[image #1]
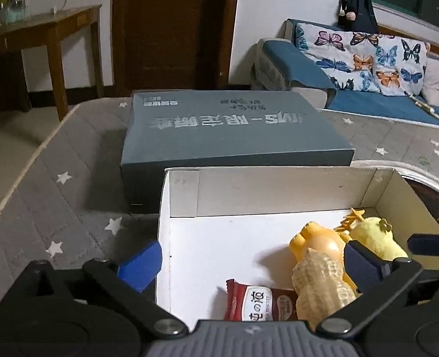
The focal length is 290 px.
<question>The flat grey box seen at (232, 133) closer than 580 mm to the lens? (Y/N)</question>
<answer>Y.</answer>
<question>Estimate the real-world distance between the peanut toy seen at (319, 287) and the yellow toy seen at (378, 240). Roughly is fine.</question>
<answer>Roughly 96 mm.</answer>
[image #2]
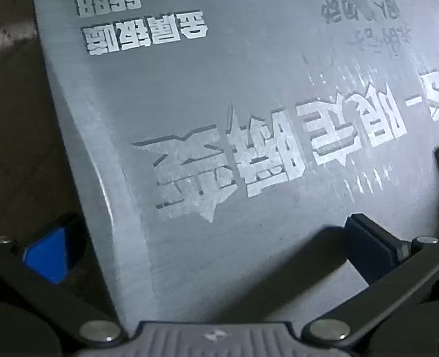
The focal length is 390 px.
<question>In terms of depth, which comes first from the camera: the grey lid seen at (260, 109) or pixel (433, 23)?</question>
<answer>The grey lid seen at (260, 109).</answer>
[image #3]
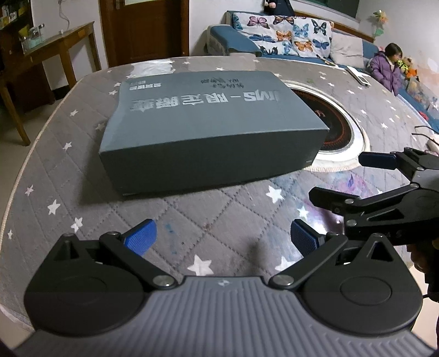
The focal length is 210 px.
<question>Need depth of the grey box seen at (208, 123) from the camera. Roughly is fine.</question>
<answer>Roughly 222 mm.</answer>
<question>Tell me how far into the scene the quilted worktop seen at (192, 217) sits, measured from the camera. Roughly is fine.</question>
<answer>Roughly 231 mm.</answer>
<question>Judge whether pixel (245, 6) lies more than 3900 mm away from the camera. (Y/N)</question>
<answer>N.</answer>
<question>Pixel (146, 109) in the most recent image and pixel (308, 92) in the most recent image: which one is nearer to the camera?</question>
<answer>Pixel (146, 109) in the most recent image.</answer>
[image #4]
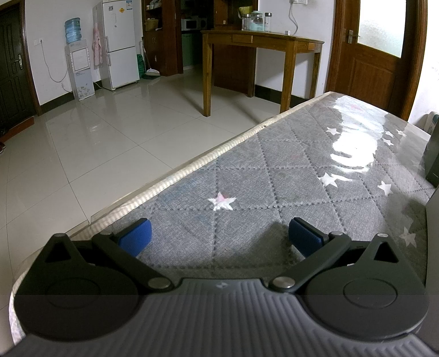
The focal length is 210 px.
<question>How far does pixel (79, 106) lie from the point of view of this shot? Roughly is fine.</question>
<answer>Roughly 2294 mm.</answer>
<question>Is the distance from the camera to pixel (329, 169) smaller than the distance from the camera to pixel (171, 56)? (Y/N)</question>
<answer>Y.</answer>
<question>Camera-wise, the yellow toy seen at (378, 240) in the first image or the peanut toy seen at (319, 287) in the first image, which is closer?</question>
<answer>The peanut toy.</answer>
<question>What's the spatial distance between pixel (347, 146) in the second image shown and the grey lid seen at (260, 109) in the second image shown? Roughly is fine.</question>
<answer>Roughly 44 mm.</answer>
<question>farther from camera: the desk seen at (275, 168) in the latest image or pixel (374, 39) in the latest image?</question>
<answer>Pixel (374, 39) in the latest image.</answer>
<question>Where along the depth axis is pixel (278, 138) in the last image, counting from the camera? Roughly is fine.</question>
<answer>Roughly 249 mm.</answer>
